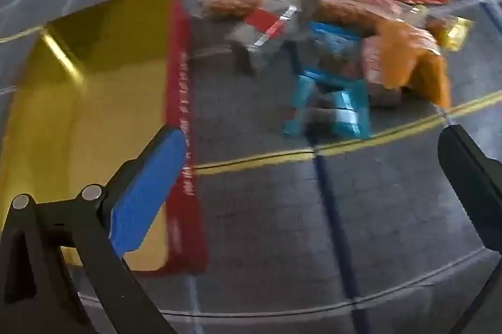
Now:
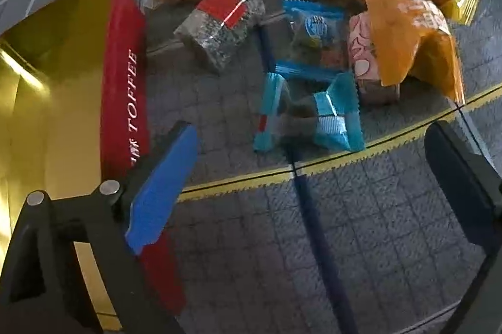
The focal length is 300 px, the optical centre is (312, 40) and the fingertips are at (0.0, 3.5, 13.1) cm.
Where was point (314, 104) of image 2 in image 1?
[333, 99]
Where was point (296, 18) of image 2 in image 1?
[322, 37]
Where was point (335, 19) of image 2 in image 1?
[353, 40]
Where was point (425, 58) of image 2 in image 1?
[419, 73]
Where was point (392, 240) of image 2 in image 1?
[389, 210]
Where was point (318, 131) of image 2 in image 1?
[335, 121]
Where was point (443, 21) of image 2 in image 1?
[435, 45]
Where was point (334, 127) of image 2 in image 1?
[348, 118]
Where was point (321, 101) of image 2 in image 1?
[339, 98]
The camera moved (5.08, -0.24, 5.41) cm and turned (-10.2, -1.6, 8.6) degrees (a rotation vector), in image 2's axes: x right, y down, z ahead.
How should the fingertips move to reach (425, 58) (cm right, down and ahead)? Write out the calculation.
Match in image 1: (419, 73)
Lens distortion: too large to triangulate
Depth by eye ≈ 15.9 cm
Right of the camera ≈ 6.4 cm
Down from the camera ≈ 1.0 cm
From the fingertips = (right, down, depth) - fingertips = (6.4, 1.0, 15.9) - (0.0, 3.5, 13.1) = (6.4, -2.5, 2.8) cm
Would the fingertips close on that exact spot? no
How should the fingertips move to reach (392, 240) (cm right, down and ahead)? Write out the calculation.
Match in image 1: (389, 210)
Lens distortion: too large to triangulate
Depth by eye ≈ 12.3 cm
Right of the camera ≈ 4.1 cm
Down from the camera ≈ 10.1 cm
From the fingertips = (right, down, depth) - fingertips = (4.1, 10.1, 12.3) - (0.0, 3.5, 13.1) = (4.1, 6.6, -0.8) cm
Would the fingertips close on that exact spot? no
